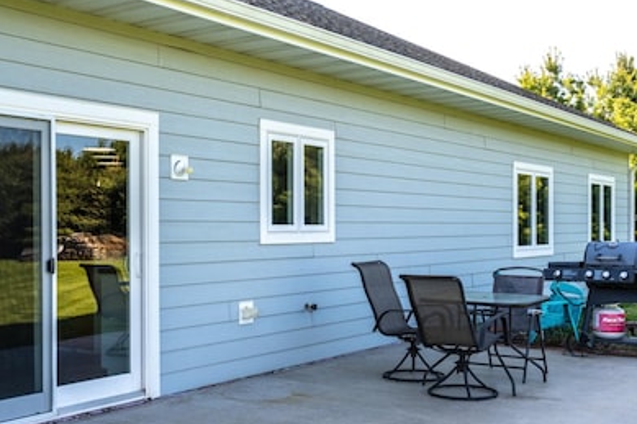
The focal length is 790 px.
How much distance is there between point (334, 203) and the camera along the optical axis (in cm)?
706

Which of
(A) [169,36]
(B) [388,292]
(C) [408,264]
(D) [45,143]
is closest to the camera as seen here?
(D) [45,143]

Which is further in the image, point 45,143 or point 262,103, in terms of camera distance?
point 262,103

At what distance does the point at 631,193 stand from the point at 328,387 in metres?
11.0

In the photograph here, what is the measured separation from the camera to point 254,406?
16.5 feet

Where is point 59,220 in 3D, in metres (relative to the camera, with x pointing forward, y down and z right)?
(4.67, 0.05, -1.54)

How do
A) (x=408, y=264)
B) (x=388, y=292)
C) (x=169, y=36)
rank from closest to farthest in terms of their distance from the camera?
(x=169, y=36) → (x=388, y=292) → (x=408, y=264)

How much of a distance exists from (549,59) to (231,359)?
24.6 m

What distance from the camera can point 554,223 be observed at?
1158 centimetres

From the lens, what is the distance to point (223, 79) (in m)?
5.92

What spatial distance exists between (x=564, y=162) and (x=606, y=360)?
5461mm

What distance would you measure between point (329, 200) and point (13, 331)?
333 cm

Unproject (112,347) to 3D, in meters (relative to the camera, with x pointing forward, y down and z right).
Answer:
(5.06, 0.88, -1.33)

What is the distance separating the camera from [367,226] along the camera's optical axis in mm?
7528

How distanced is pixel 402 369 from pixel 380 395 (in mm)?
1002

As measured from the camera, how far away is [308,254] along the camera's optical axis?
6.74m

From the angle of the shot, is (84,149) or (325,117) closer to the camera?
(84,149)

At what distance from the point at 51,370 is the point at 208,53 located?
8.33 feet

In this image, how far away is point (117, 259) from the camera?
5.11 m

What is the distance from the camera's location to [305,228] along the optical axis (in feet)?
21.9

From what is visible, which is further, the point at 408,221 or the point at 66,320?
the point at 408,221

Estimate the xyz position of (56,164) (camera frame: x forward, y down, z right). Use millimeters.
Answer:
(4654, -281, -1551)

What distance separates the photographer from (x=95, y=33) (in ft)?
16.2
